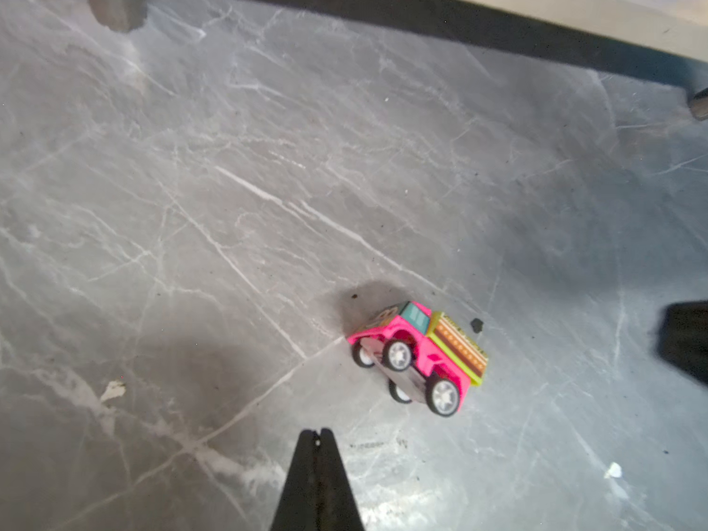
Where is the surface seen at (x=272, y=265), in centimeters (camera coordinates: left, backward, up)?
(3.7, -13.7, 0.0)

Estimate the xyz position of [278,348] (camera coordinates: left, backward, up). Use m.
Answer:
(0.032, -0.131, -0.032)

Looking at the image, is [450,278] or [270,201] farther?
[450,278]

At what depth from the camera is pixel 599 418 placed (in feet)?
0.64

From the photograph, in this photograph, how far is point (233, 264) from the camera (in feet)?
0.43

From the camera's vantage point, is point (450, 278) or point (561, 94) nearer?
point (450, 278)

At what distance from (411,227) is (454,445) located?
0.10m

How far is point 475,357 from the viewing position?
137 millimetres

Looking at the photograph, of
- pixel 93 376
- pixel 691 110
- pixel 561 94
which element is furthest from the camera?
pixel 691 110

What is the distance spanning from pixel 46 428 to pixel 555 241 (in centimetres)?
26.2

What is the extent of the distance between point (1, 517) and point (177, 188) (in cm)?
11.6

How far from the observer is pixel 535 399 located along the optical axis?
0.589 feet

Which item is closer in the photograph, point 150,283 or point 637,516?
point 150,283

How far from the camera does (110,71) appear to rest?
0.412 ft

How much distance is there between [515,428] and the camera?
17.0 centimetres

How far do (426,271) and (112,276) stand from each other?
0.14 metres

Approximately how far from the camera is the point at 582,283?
214 mm

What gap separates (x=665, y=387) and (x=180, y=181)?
0.988 ft

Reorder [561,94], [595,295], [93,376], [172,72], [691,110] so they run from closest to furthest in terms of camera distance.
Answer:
[93,376]
[172,72]
[595,295]
[561,94]
[691,110]

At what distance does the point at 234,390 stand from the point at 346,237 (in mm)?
80

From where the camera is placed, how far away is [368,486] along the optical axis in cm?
13.4

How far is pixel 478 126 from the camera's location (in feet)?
0.69

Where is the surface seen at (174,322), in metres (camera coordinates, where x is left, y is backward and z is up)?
(0.070, -0.116, -0.021)
